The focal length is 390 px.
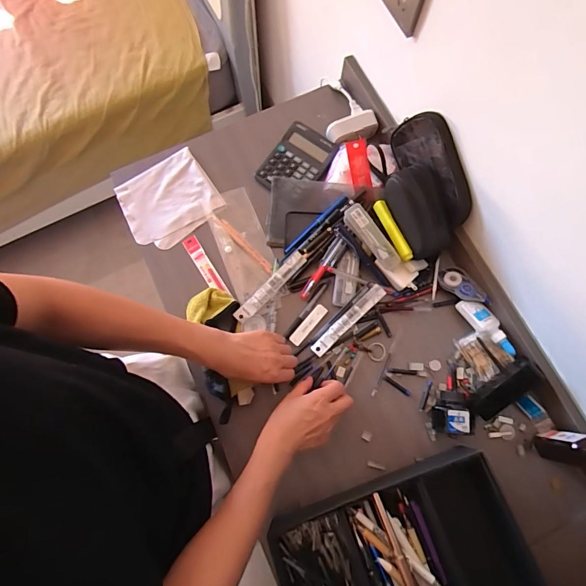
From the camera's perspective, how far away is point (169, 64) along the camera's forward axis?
1169mm

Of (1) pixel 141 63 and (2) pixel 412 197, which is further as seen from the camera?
(1) pixel 141 63

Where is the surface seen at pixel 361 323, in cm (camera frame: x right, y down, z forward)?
(11.3, 5.1, 64.2)

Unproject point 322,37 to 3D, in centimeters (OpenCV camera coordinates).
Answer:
(8.5, -73.5, 110.7)

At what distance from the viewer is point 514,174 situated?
1.950 feet

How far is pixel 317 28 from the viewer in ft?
3.577

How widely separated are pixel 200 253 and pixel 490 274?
48.9 cm

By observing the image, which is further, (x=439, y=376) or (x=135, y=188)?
(x=135, y=188)

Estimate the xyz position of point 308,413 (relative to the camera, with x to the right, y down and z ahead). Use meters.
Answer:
(0.022, 0.164, 0.524)

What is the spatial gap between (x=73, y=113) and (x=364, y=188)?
0.955m

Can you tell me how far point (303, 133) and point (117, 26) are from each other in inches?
37.18

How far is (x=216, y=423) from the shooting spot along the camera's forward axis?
56.0cm

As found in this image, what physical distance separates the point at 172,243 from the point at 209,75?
2.531 ft

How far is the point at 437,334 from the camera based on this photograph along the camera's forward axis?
2.090 feet

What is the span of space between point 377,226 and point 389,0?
1.050ft

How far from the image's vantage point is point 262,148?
2.515 feet

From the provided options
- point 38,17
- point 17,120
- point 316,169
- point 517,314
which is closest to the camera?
point 517,314

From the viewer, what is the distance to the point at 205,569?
385mm

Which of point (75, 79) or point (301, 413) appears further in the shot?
point (75, 79)

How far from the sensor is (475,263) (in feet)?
2.088

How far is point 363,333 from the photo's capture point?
2.085 ft

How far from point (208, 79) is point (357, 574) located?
1281 mm

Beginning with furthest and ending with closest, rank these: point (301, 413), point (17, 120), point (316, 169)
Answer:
point (17, 120)
point (316, 169)
point (301, 413)
